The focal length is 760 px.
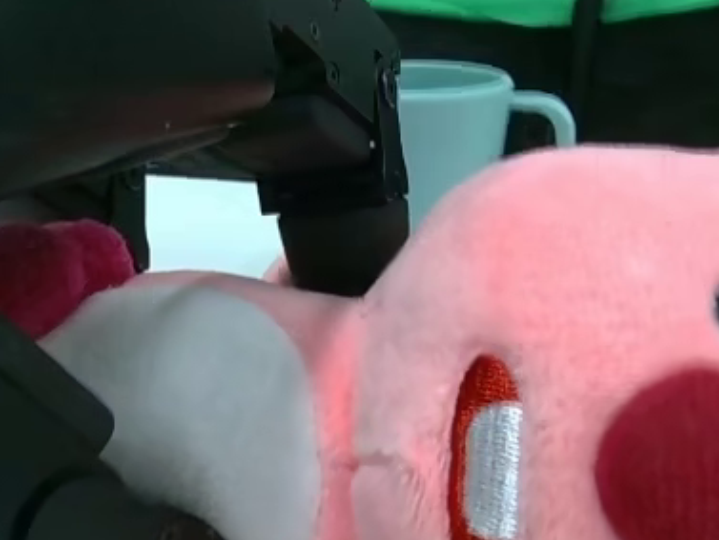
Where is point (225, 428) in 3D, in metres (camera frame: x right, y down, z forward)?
(-0.017, 0.021, 0.096)

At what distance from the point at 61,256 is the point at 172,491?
3.9cm

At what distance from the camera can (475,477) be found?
0.083 metres

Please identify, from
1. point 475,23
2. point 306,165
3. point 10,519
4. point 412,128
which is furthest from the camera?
point 475,23

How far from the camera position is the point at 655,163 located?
0.317ft

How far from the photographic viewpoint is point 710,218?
3.52 inches

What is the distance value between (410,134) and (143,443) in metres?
0.204

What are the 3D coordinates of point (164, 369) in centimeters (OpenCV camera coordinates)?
(-2.6, 1.3, 9.9)

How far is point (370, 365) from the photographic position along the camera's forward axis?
0.314 ft

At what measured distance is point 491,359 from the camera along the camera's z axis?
8.6 centimetres

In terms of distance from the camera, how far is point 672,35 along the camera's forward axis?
68.6cm

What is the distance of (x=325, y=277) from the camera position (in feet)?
0.464

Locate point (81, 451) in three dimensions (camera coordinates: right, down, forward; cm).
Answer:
(-3.3, 2.1, 8.5)

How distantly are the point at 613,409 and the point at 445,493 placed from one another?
0.020m

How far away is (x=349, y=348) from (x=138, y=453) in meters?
0.031

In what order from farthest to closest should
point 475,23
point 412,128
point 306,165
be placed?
point 475,23 > point 412,128 > point 306,165

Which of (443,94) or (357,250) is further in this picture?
(443,94)

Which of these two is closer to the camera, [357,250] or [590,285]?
[590,285]

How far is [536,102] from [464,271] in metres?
0.228

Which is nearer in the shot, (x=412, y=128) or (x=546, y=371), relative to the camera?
(x=546, y=371)

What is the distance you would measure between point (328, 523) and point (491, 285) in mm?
36

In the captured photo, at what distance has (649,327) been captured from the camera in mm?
82

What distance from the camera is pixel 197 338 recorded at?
10.1cm
